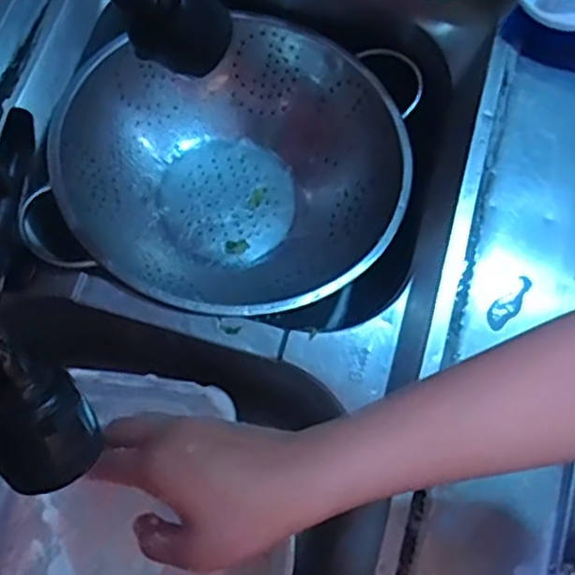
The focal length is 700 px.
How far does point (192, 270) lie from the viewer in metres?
0.68

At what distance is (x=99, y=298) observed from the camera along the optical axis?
1.916 feet

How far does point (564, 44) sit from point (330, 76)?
221mm

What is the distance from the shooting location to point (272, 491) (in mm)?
339

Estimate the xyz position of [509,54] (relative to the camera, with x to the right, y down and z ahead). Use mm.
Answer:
(198, -209, 644)

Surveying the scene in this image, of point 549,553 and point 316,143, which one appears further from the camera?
point 316,143

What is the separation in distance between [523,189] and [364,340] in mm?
184

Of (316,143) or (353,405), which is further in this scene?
(316,143)

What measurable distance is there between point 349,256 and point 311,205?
81mm

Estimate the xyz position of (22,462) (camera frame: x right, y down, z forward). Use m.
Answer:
(-0.122, 0.080, 0.311)

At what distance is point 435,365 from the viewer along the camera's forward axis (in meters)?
0.54

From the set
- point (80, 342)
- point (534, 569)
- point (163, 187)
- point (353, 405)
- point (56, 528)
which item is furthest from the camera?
point (163, 187)

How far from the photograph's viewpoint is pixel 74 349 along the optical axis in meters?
0.61

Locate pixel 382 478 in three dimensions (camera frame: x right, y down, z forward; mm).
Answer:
(45, 92, 338)

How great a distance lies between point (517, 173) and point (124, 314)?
0.35 metres

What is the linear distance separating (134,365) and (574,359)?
0.41 metres

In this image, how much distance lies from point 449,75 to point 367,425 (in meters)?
0.45

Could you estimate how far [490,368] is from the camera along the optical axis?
0.35m

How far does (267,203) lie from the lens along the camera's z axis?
74.6cm

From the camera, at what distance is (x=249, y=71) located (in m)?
0.76

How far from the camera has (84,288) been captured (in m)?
0.58

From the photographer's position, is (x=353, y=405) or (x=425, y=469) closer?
(x=425, y=469)

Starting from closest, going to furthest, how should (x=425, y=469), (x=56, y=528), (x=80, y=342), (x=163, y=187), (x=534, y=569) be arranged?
(x=425, y=469), (x=56, y=528), (x=534, y=569), (x=80, y=342), (x=163, y=187)
